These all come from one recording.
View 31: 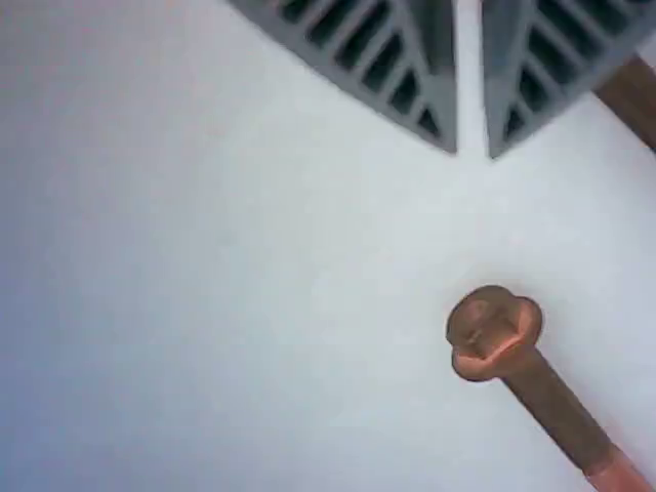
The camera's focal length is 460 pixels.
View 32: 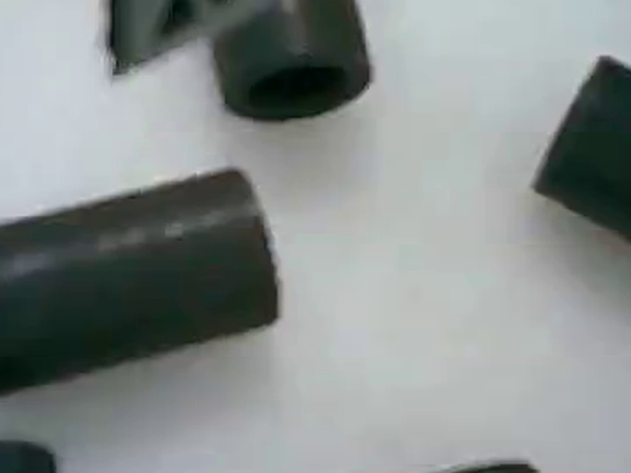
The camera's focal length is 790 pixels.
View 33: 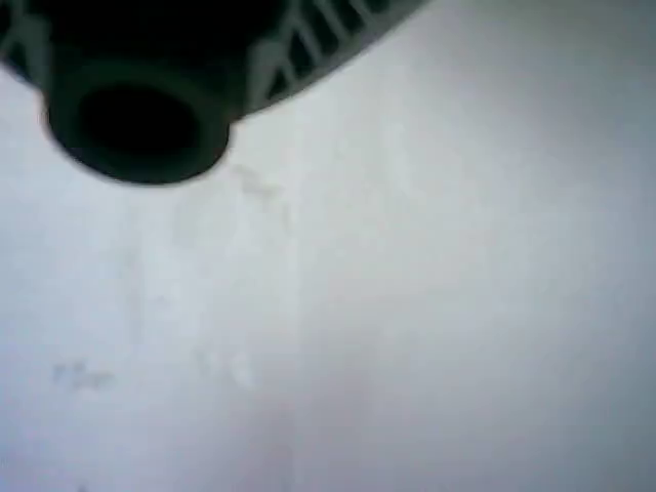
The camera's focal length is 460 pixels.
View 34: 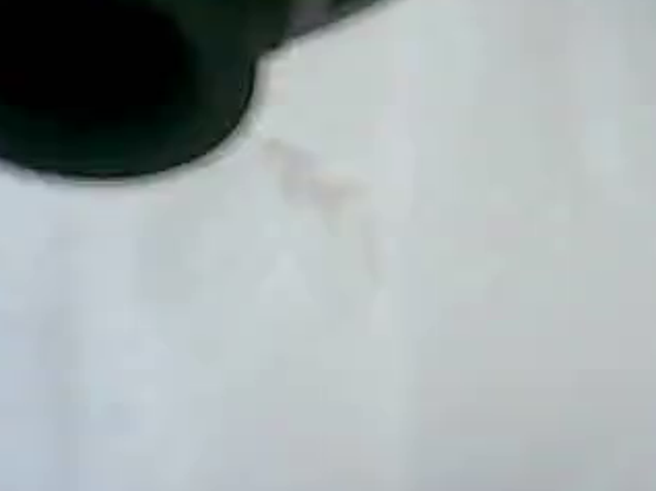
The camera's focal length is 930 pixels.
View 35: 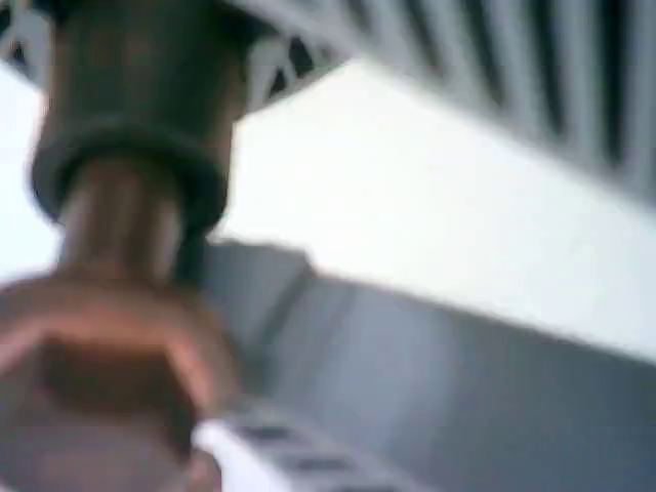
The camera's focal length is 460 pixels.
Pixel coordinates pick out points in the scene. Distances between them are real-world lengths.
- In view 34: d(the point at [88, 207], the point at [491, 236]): 91 mm
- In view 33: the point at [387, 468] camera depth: 246 mm
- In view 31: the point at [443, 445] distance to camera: 193 mm
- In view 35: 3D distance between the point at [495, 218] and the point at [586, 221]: 74 mm
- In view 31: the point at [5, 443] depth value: 172 mm
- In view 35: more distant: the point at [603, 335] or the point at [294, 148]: the point at [294, 148]
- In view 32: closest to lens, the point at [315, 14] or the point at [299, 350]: the point at [315, 14]
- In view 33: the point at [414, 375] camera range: 237 mm
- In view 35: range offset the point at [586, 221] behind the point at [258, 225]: 65 mm
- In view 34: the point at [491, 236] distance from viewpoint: 215 mm
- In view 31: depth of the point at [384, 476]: 182 mm
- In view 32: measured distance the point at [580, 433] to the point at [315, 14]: 143 mm
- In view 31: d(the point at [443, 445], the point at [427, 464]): 11 mm
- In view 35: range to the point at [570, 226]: 332 mm
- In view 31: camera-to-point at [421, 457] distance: 188 mm
